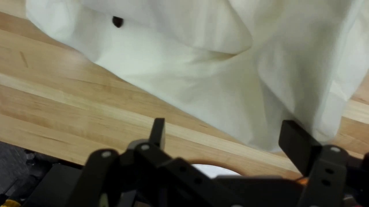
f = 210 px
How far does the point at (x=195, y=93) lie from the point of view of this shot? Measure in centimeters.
26

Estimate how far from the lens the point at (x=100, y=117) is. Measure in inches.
14

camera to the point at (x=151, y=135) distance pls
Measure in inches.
5

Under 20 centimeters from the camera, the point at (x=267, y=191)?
yes

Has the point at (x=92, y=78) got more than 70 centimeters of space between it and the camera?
no

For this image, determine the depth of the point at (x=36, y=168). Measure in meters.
2.14

